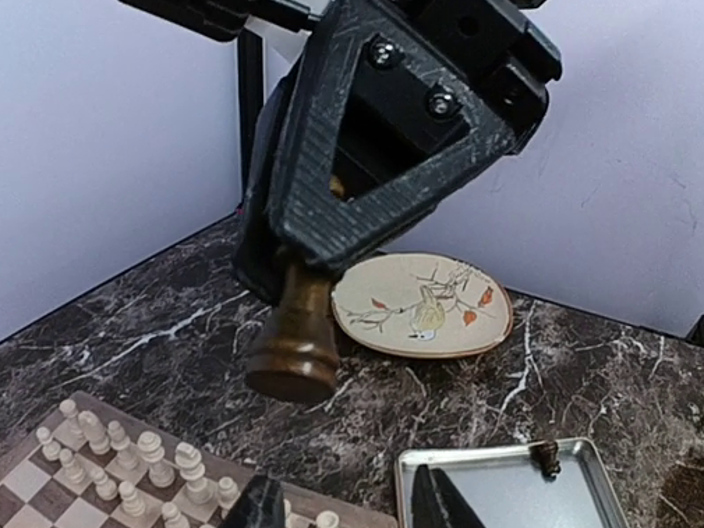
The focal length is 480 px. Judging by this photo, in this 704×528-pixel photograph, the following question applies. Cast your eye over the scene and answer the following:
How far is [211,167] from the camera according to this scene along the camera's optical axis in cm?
72.0

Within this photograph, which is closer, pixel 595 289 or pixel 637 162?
pixel 637 162

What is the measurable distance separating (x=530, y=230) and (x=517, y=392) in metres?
0.257

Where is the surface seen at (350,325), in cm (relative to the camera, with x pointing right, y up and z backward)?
(-0.1, -6.2, -48.2)

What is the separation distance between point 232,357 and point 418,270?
252mm

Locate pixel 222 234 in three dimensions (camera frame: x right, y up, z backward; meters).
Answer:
(-0.189, 0.042, -0.682)

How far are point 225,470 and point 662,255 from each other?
0.553m

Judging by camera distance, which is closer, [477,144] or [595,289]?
[477,144]

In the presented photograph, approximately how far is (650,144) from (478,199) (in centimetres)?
23.9

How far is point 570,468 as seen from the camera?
339mm

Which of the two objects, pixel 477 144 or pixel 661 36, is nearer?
pixel 477 144

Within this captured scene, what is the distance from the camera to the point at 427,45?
129mm

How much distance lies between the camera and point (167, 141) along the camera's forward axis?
62.6 centimetres

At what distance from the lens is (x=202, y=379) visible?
1.398 ft

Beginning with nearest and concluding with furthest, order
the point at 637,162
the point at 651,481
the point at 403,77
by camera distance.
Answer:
the point at 403,77 → the point at 651,481 → the point at 637,162

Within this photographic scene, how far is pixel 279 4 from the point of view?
0.464ft

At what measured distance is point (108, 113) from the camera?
1.717ft

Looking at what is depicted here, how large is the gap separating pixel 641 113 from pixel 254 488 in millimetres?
570

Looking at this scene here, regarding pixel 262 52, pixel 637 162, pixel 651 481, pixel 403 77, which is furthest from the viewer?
pixel 262 52

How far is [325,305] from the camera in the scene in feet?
0.310

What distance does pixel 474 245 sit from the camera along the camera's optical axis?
65.4 cm

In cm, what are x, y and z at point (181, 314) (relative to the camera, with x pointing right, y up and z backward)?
(-19.1, -5.8, -51.4)

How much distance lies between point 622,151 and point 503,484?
15.92 inches
